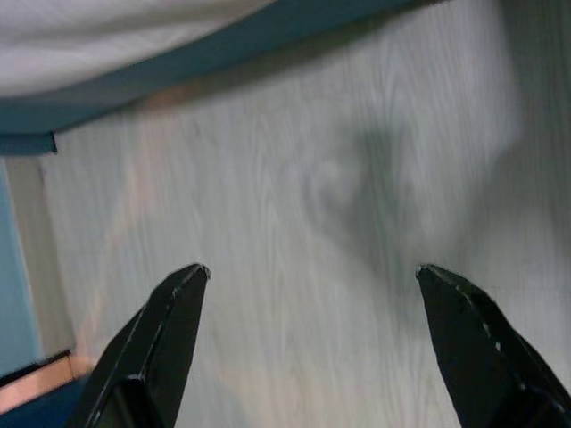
The additional distance from the camera to the spot at 73,150, beyond the spot at 376,238, is 36.2 cm.
From the look of it, the spot at 113,67 is 31.3 cm from the camera.
From the lens, the floor located at 294,160 is about 52.9 cm away.
The spot at 520,313 sits 38.9 cm from the camera.
Looking through the camera, the spot at 411,207 is about 43.8 cm away.
Measured from the camera, the spot at 192,22 is 26.4 cm away.
The camera sees the spot at 426,28 at a depth of 40.7 cm.
The distance separating the spot at 73,150 and the floor located at 294,160 is roughly 58.6 cm.
